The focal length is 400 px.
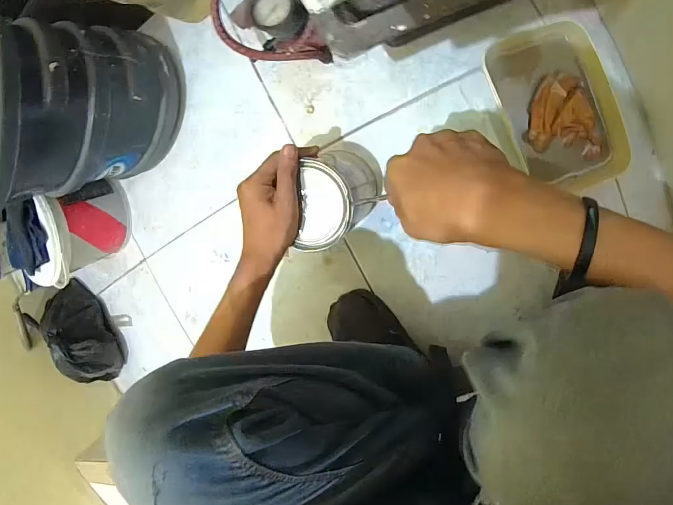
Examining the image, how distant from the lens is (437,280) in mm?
569

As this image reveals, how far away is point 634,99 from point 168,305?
88.6 cm

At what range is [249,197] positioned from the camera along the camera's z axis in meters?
0.436

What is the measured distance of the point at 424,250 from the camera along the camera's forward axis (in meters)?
0.559

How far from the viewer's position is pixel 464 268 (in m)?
0.550

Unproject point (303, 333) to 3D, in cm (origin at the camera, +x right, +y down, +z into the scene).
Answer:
(-5.8, 14.1, 68.5)

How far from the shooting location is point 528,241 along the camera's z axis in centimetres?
22.8

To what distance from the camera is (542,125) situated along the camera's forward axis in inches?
16.45

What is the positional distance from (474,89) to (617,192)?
252 millimetres

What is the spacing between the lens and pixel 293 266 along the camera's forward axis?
63.4 cm

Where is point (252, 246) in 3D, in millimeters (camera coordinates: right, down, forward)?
(-95, -7, 442)

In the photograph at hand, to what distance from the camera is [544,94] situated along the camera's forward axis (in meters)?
0.406

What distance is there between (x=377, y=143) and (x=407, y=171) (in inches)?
9.75

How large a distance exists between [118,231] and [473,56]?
0.693 metres

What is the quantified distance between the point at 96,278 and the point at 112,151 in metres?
0.449

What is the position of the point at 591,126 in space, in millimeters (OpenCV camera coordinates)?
(310, -154, 397)

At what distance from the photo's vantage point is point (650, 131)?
404 mm

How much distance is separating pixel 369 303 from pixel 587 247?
0.398 m
